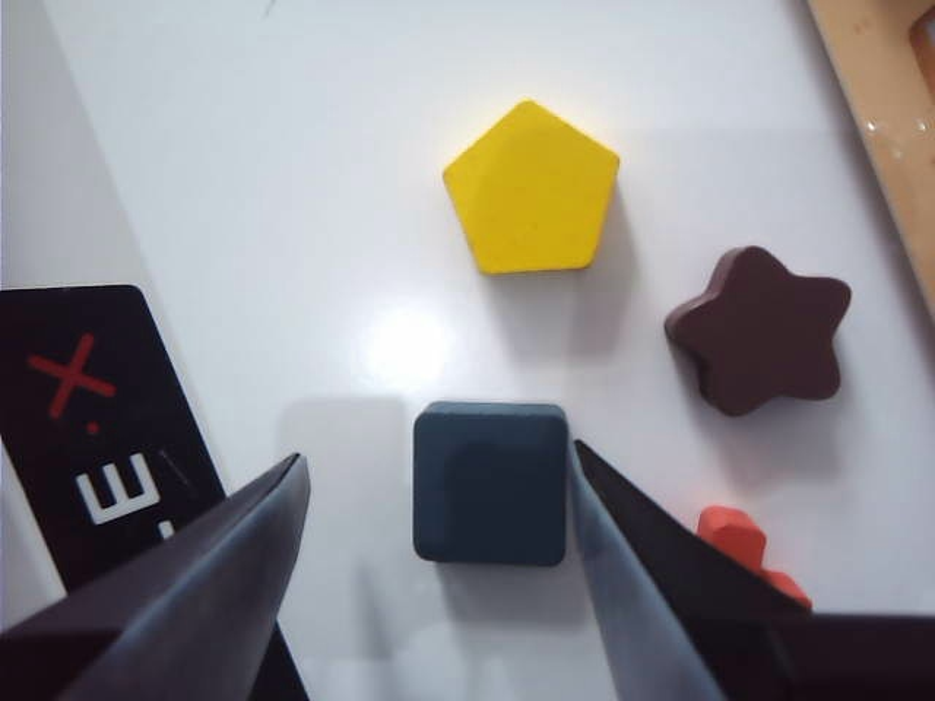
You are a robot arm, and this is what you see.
Which 3D move takes the yellow pentagon at pixel 529,189 to the cube at pixel 493,484, stated as camera left/right, up/down and forward/back distances?
[A] 7 millimetres left, 60 millimetres down, 6 millimetres forward [B] 7 millimetres left, 60 millimetres up, 6 millimetres forward
A
Moving the brown star toward the yellow pentagon: up or down, as seen in the picture?
[A] up [B] down
A
Looking at the picture, would you say the brown star is left or right of the yellow pentagon?
[A] right [B] left
A
Is a finger opening of 10 millimetres too small for the yellow pentagon?
[A] Yes [B] No
A
